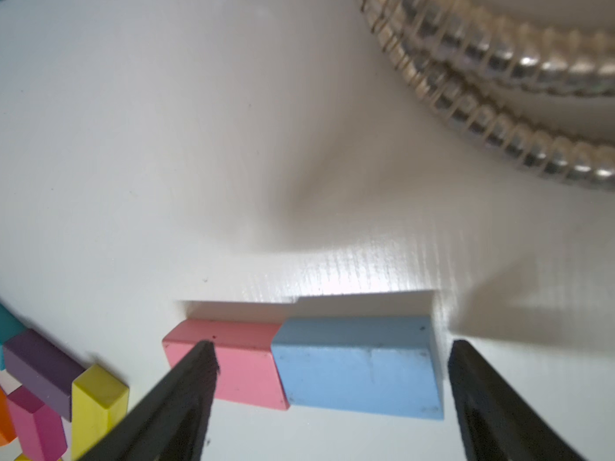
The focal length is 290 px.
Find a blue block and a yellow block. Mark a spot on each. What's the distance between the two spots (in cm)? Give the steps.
Blue block: at (360, 365), depth ≈ 10.2 cm
Yellow block: at (100, 394), depth ≈ 17.5 cm
Gap in the image plane ≈ 15.6 cm
Depth gap = 17.5 − 10.2 = 7.3 cm
Total distance = √(gap in the image plane² + depth gap²) = √(15.6² + 7.3²) = 17.2 cm
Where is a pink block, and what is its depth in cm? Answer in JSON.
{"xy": [249, 379], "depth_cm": 12.1}
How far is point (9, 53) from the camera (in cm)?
12.9
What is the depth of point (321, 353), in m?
0.106
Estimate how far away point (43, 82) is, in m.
0.128
